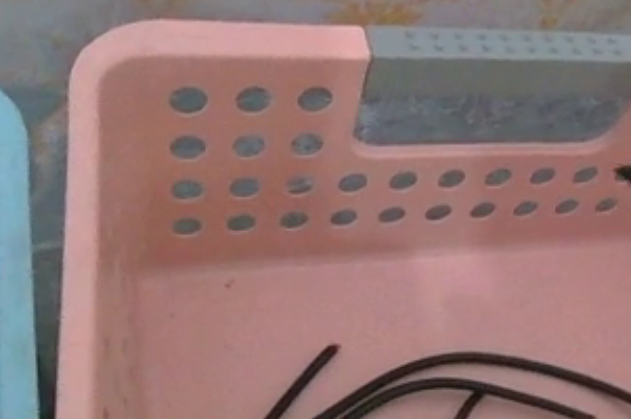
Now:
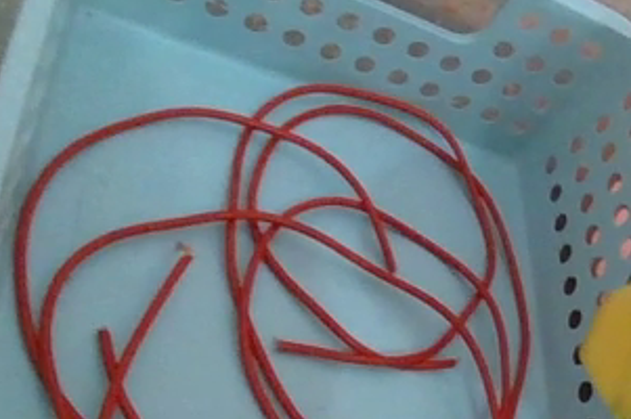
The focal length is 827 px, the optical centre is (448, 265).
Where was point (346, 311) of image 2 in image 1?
out of view
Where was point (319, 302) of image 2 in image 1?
out of view
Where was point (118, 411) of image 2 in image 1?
out of view
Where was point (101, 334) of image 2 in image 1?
out of view
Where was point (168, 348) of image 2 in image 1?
out of view
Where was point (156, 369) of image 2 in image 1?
out of view
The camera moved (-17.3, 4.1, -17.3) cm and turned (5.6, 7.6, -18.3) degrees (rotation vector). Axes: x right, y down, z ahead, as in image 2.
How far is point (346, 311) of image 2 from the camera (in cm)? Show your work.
Same point in image 1: out of view, so can't triangulate
Depth: about 28.3 cm
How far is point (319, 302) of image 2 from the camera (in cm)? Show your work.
Same point in image 1: out of view, so can't triangulate
Depth: about 27.9 cm
